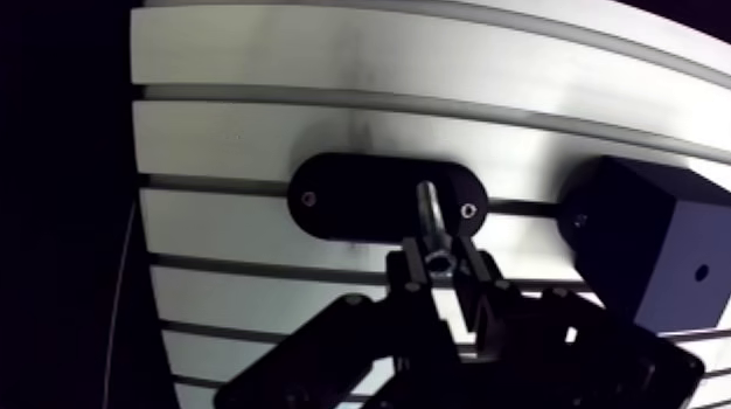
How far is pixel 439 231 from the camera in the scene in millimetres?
179

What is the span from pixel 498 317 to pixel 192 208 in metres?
0.18

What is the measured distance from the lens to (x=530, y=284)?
10.40 inches

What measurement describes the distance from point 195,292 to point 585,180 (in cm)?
24.1

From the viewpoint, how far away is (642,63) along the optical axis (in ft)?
0.69

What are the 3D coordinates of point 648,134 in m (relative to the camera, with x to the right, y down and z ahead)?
(0.171, -0.043, 0.230)

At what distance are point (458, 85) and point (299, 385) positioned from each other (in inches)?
6.55

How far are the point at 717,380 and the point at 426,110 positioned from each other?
0.39 meters

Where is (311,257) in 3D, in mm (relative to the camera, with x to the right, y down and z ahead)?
(-30, 30, 249)

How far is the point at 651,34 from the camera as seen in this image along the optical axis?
20.3 cm

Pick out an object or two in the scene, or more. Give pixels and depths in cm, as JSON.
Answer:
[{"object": "black oval plate", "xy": [350, 200], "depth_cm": 22.1}, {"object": "black block", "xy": [660, 252], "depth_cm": 17.4}]

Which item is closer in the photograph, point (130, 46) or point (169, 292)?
point (130, 46)

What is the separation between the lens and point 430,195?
19.7 cm

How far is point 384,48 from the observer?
20.8cm

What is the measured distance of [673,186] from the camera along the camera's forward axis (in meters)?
0.18

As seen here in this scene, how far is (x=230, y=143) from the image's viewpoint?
0.22 m

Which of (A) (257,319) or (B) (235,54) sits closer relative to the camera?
(B) (235,54)
